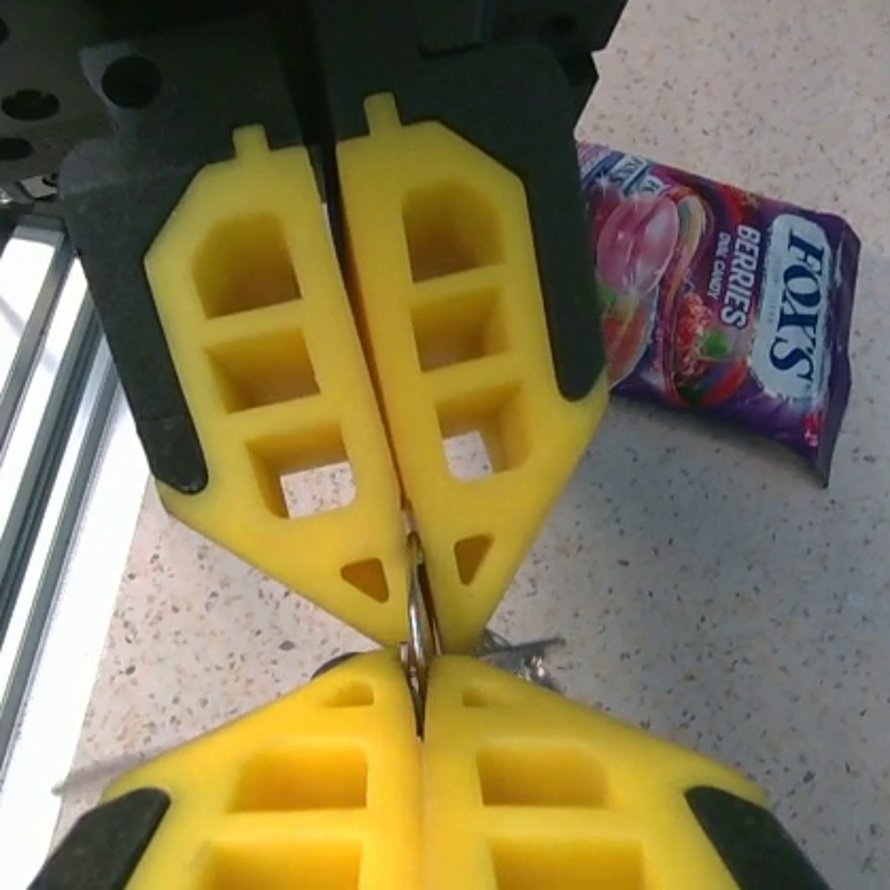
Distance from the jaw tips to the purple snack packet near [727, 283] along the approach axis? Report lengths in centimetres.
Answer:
26.4 cm
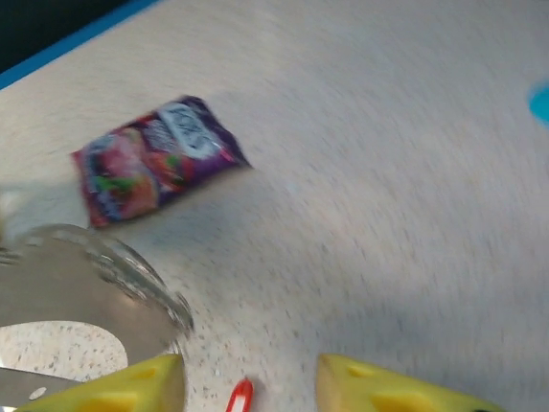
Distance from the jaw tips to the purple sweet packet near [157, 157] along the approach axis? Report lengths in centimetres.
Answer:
28.8 cm
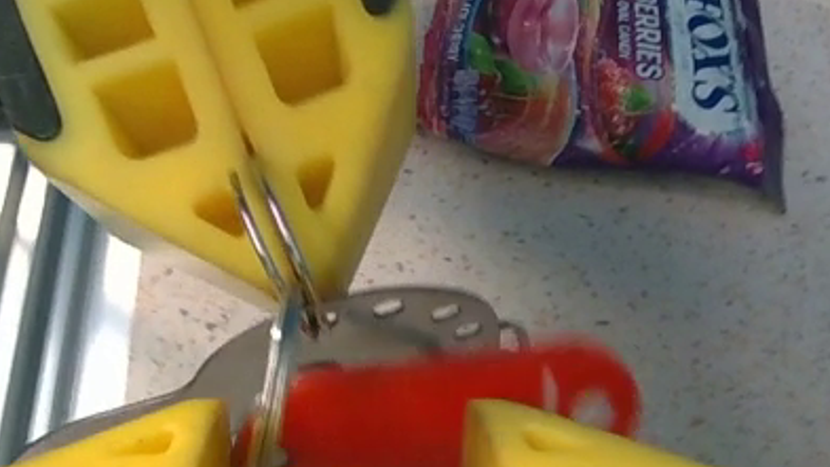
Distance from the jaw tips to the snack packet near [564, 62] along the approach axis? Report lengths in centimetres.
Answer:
28.0 cm
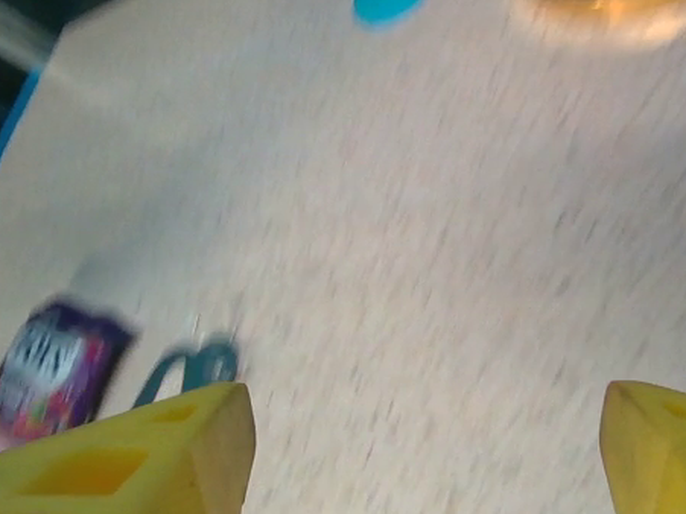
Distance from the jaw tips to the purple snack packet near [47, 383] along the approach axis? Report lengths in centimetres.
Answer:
22.5 cm
